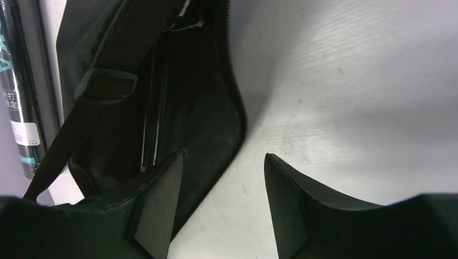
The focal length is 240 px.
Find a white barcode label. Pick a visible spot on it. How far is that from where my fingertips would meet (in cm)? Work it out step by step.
Where the fingertips would meet: pixel (222, 157), depth ≈ 14.9 cm
White barcode label: pixel (24, 129), depth ≈ 39.2 cm
Ahead = object depth − fingertip depth = 39.2 − 14.9 = 24.3 cm
Right of the fingertips ≈ -34.1 cm
Down from the fingertips ≈ -1.8 cm
Distance = √(ahead² + right² + down²) = √(24.3² + (-34.1)² + (-1.8)²) = 41.9 cm
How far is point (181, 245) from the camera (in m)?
0.335
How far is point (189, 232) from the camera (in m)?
0.318
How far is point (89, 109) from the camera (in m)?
0.125
